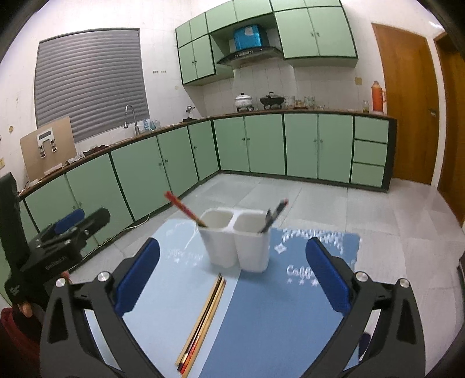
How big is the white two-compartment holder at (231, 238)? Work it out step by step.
True size ≈ 13.8 cm
Edge pixels: (201, 237), (269, 242)
Apparent size = √((269 − 201)² + (242 − 237)²) = 68 px
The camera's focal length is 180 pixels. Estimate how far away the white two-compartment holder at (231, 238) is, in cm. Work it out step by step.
Depth = focal length × true size / apparent size = 180 × 13.8 / 68 = 36.5 cm
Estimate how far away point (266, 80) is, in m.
2.030
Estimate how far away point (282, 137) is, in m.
1.776
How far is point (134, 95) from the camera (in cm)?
170.0
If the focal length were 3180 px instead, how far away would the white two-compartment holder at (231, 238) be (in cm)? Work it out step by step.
Depth = focal length × true size / apparent size = 3180 × 13.8 / 68 = 645.4 cm
